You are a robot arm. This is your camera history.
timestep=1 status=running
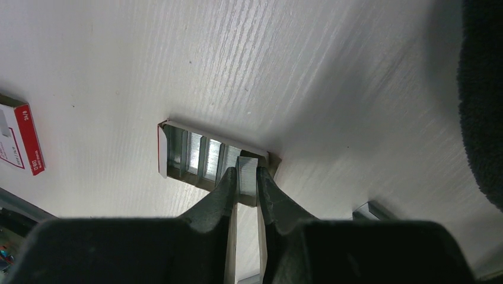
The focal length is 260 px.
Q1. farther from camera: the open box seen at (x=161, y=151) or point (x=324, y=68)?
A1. open box seen at (x=161, y=151)

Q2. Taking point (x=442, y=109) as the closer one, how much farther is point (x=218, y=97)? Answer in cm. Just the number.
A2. 3.0

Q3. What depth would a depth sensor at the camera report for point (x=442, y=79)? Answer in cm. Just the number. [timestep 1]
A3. 10.9

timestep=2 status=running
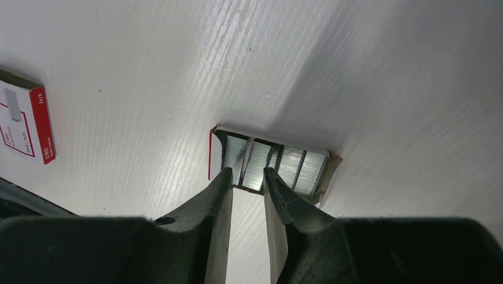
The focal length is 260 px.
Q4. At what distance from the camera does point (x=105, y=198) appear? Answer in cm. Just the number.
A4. 22.6

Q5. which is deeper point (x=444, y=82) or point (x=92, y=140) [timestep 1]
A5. point (x=92, y=140)

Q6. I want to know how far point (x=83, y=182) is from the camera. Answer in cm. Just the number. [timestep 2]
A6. 22.1

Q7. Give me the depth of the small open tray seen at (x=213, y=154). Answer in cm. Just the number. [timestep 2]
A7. 16.1

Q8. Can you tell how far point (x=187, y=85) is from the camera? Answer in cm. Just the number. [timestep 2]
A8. 14.7

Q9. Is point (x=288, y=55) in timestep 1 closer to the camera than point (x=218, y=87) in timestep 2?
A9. Yes

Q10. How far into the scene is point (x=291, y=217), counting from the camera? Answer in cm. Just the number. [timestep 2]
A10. 7.6

